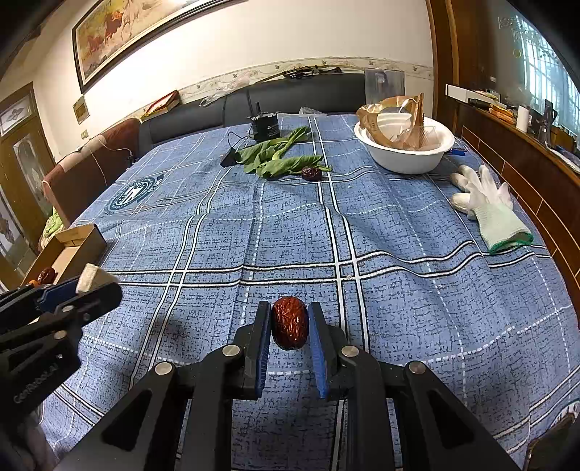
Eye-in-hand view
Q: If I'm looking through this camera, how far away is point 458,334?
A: About 113 millimeters.
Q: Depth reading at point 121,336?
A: Looks like 151 millimeters.
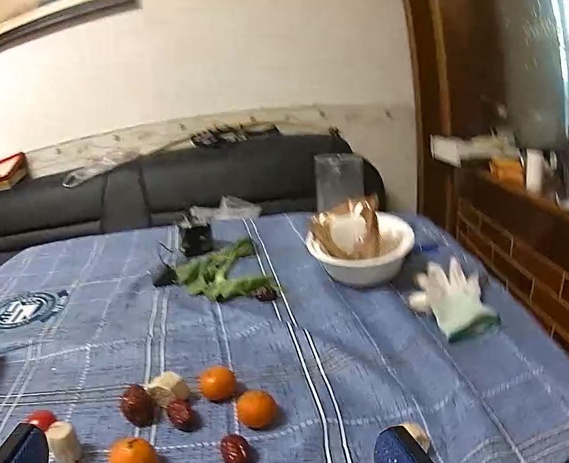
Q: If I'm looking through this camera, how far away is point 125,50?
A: About 1551 millimeters.
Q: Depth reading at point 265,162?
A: Looks like 1522 millimeters.
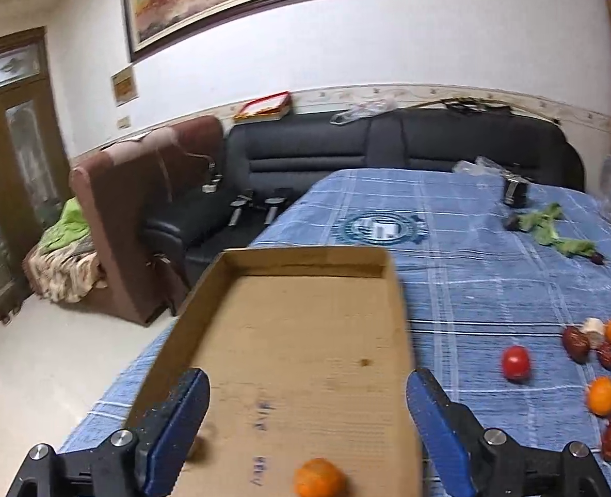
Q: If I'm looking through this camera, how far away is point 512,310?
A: About 298 millimeters.
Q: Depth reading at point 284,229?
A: Looks like 526 millimeters.
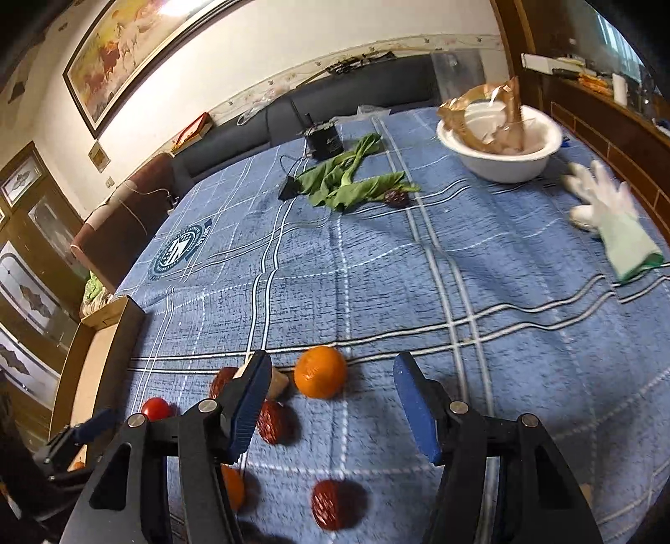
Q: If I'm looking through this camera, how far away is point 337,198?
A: About 273 millimeters.
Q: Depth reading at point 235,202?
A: Looks like 423 millimeters.
